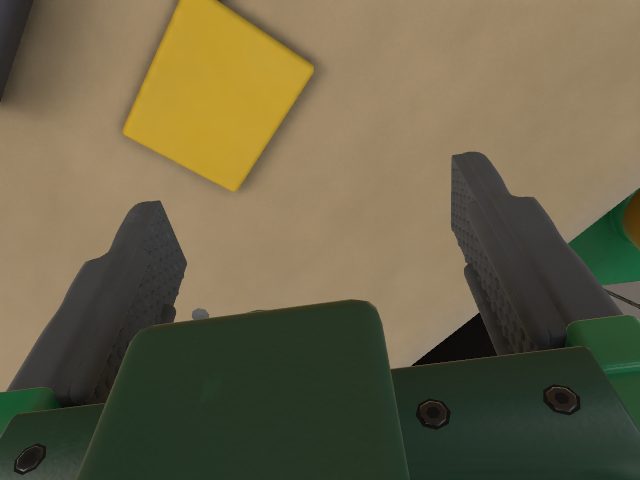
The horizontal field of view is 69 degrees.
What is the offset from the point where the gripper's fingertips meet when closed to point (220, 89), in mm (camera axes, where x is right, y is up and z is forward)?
(-55, 79, 113)

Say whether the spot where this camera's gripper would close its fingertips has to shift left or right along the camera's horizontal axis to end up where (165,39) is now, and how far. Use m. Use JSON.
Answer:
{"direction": "left", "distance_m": 0.081}

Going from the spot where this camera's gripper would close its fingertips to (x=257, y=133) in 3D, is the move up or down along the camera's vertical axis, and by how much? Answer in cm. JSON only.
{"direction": "up", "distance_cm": 5.7}

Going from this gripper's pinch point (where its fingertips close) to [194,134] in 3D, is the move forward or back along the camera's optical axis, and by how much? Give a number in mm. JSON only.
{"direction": "forward", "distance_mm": 130}

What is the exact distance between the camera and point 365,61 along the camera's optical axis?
0.889ft

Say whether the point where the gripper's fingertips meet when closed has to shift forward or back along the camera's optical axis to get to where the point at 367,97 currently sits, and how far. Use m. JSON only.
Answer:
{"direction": "forward", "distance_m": 0.126}

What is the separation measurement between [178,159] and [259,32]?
95 mm

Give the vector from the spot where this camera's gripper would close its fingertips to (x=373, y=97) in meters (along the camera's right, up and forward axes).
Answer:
(0.036, 0.078, 0.126)

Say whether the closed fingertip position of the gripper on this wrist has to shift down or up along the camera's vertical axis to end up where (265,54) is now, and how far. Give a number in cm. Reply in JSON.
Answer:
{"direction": "up", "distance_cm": 9.5}

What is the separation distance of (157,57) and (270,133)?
7.6 centimetres

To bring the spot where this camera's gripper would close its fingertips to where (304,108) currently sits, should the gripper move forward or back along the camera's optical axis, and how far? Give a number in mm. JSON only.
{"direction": "forward", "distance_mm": 129}

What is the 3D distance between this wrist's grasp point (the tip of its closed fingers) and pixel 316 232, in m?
0.185

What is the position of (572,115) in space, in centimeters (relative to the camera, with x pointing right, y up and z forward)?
(16.0, 7.9, 29.4)

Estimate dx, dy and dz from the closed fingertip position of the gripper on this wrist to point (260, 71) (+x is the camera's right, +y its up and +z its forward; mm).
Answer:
(-31, 87, 108)

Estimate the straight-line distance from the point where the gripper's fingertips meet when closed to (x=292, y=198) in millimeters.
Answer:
169

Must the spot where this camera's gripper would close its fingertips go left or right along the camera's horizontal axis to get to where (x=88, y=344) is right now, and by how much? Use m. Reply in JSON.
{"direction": "left", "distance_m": 0.048}

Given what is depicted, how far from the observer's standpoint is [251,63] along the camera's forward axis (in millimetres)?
263

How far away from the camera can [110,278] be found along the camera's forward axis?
0.122 m

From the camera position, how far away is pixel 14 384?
97mm

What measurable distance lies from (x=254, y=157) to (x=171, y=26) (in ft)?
0.286
